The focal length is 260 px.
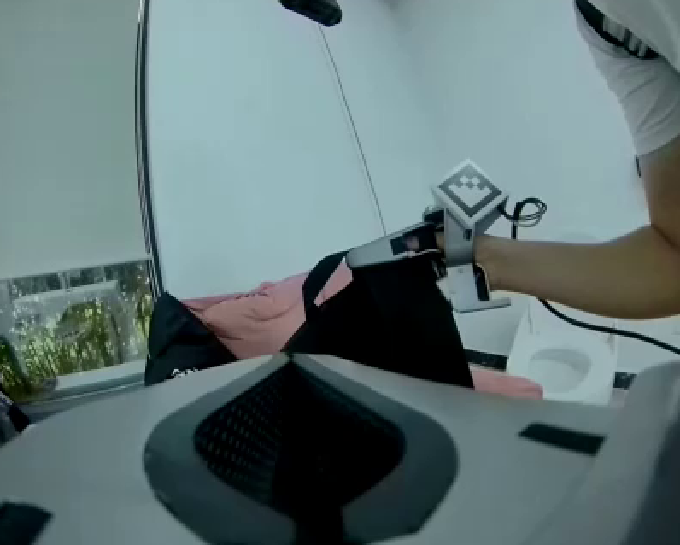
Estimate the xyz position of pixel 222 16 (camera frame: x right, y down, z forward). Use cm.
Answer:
(-35.7, -85.4, 54.0)

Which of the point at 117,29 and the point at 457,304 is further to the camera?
the point at 117,29

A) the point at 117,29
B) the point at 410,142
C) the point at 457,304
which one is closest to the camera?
the point at 457,304

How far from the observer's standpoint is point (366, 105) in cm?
100.8

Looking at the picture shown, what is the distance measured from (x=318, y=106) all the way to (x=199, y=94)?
0.45 m

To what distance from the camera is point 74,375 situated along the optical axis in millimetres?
575

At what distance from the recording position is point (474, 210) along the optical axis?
25.1cm

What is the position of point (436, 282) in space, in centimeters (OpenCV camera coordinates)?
(10.9, 1.3, 29.3)

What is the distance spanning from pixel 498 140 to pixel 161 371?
5.670ft

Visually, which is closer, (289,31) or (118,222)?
(118,222)

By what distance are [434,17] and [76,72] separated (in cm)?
192.3

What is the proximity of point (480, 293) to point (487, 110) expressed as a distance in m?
1.48

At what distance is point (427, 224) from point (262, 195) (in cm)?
58.7

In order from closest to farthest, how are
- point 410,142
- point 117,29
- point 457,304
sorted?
point 457,304 < point 117,29 < point 410,142

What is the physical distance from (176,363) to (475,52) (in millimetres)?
1934

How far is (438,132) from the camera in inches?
56.38

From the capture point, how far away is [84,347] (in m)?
0.61

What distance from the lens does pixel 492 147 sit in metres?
1.27

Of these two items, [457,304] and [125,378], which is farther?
[125,378]

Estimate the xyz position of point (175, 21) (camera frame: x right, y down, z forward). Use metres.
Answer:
(-0.471, -0.754, 0.444)

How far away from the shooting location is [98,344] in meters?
0.63

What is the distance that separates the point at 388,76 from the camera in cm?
111.2

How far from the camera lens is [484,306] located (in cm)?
26.0
